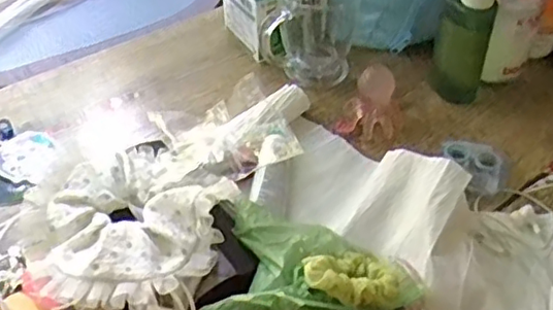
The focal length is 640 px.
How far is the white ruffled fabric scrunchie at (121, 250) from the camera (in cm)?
46.5
